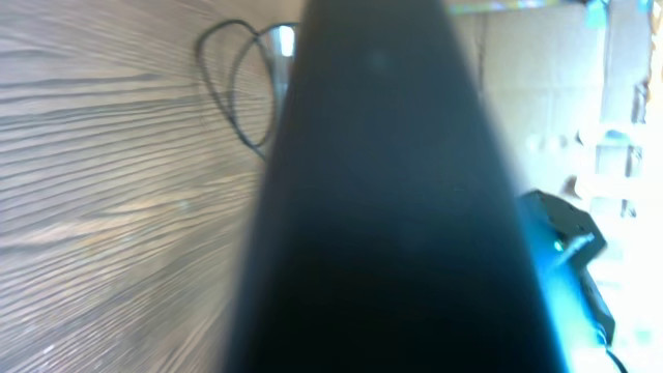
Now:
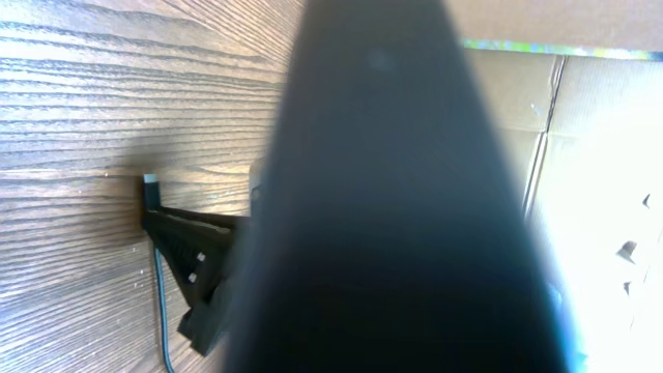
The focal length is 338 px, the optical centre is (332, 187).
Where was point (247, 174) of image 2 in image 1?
[167, 204]
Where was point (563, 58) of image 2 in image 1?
[483, 15]
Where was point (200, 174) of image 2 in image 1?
[104, 220]
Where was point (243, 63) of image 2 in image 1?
[130, 85]
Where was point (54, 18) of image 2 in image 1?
out of view
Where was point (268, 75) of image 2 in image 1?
[169, 91]
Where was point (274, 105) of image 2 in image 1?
[184, 122]
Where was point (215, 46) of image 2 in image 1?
[84, 73]
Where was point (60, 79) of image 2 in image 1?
out of view
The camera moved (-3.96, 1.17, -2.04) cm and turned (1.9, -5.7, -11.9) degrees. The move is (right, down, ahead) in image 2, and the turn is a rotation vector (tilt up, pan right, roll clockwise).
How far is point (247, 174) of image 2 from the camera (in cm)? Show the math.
Match in image 1: (167, 204)
Lens distortion: small
With the camera's turn undone = (167, 204) rotated by (-1.9, 5.7, 11.9) degrees = (205, 185)
Parallax in x = 205 - 247 = -42 px
Pixels from centre = 205 - 332 = -127 px
Depth = (focal length * move right - pixels from centre * move ahead) / parallax = (338 * (-3.96) - (-127) * (-2.04)) / (-42) = (-1338.48 - 259.08) / (-42) = -1597.56 / (-42) = 38.0 cm
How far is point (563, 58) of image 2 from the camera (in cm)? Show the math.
Match in image 1: (483, 15)
Lens distortion: small
With the camera's turn undone = (483, 15) rotated by (-1.9, 5.7, 11.9) degrees = (556, 59)
Parallax in x = 556 - 563 = -7 px, too small to triangulate
Depth by eye ≈ 91.2 cm
